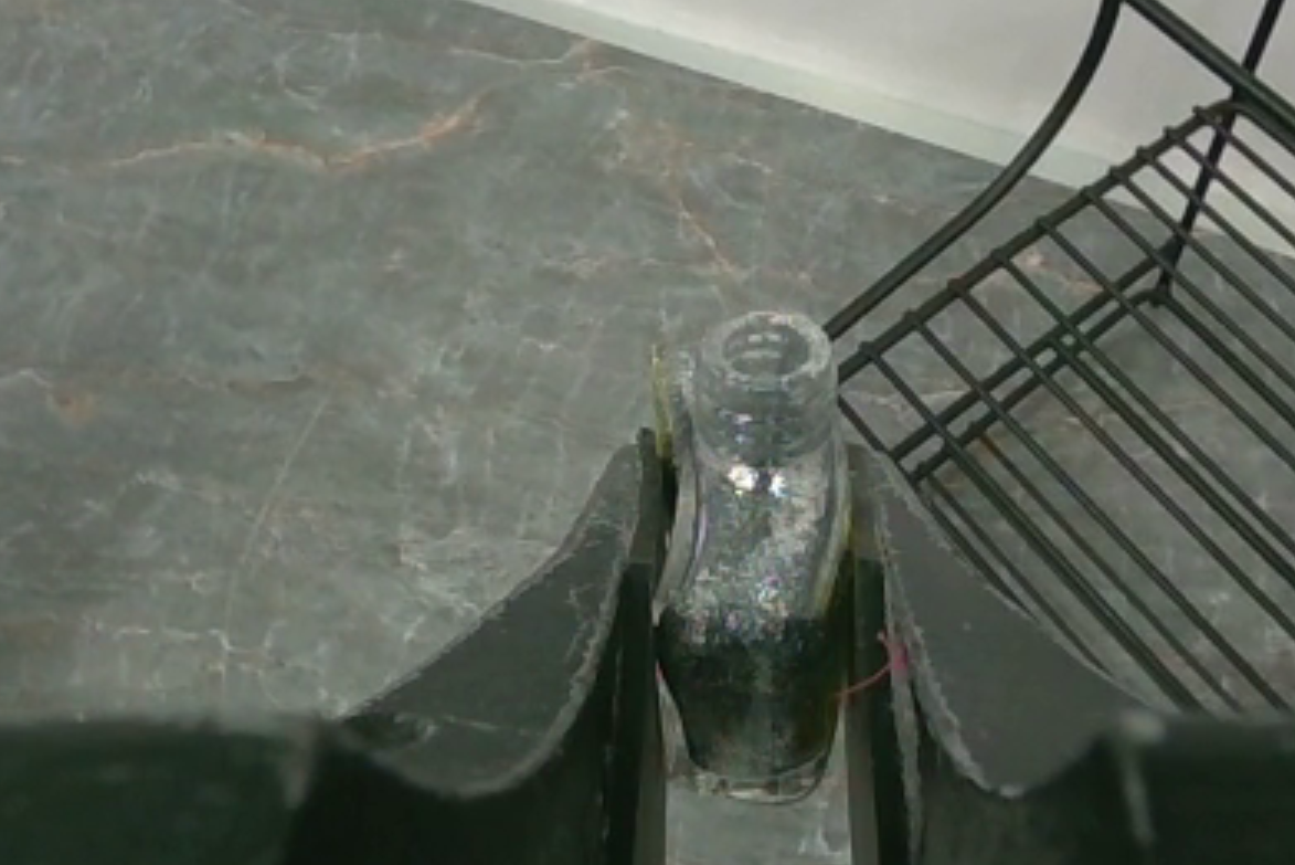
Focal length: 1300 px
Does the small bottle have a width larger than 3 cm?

No.

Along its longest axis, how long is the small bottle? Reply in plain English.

End to end, the small bottle spans about 4.6 cm.

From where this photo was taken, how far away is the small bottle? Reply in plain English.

In this image, the depth of the small bottle is roughly 11.5 cm.

